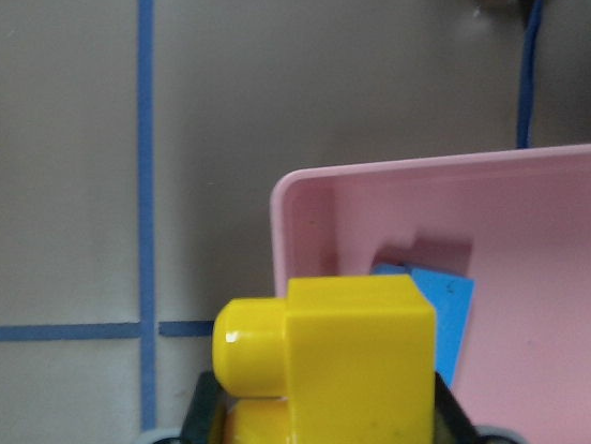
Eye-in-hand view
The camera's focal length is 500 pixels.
depth of the spot at (585, 172): 328 millimetres
depth of the spot at (309, 394): 130 millimetres
depth of the spot at (11, 248): 320 millimetres
depth of the spot at (415, 224): 325 millimetres
depth of the spot at (66, 223): 320 millimetres
